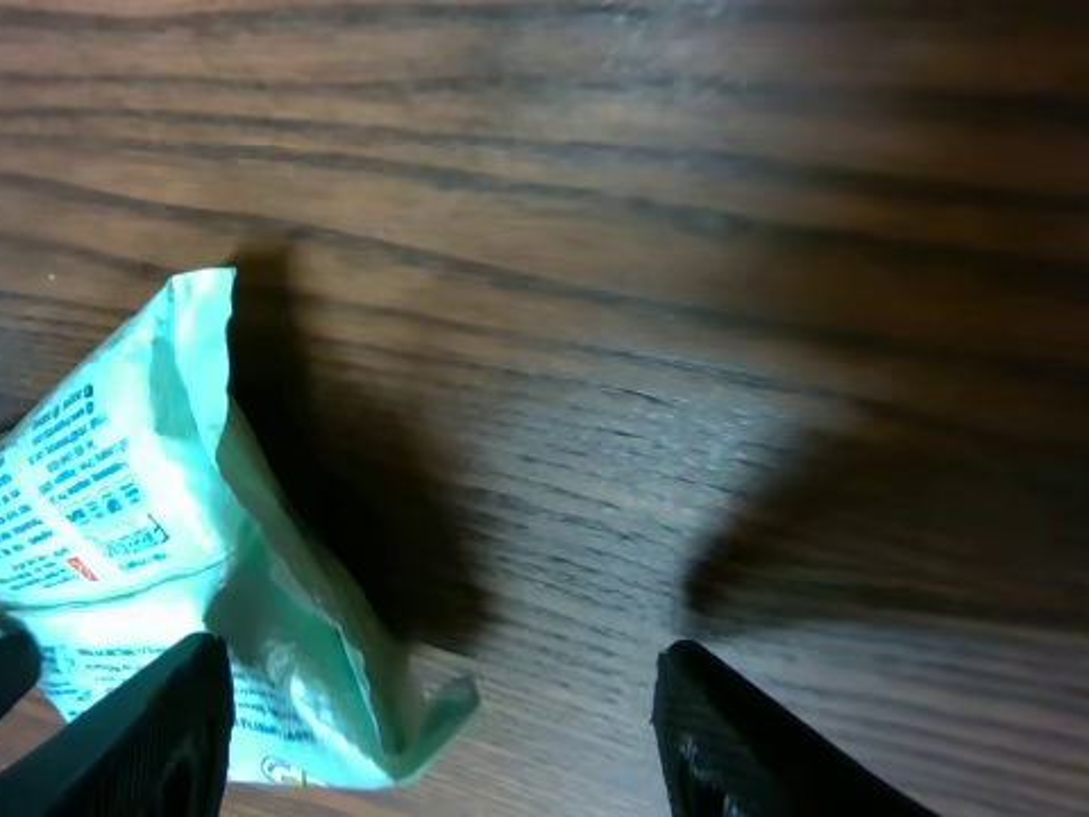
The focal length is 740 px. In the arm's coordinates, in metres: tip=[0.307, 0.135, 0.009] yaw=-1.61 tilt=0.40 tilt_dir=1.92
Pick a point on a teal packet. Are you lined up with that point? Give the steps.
Teal packet: pixel (100, 523)
Spot straight below the gripper: (495, 576)
Offset right in the image ≈ -0.052 m
Offset up in the image ≈ 0.011 m
Image right, in the arm's axes = (cos(yaw), sin(yaw)) = (cos(-1.61), sin(-1.61)) = (-0.039, -0.999)
Image up, in the arm's axes = (-sin(yaw), cos(yaw)) = (0.999, -0.039)
Move = offset right · image right + offset up · image up = -0.052 · (-0.039, -0.999) + 0.011 · (0.999, -0.039) = (0.013, 0.052) m
New position = tip + move = (0.307, 0.135) + (0.013, 0.052) = (0.320, 0.187) m
Length of the move = √(0.013² + 0.052²) = 0.054 m
Lined up (within 0.02 m)? 0.054 ≥ 0.02, so no
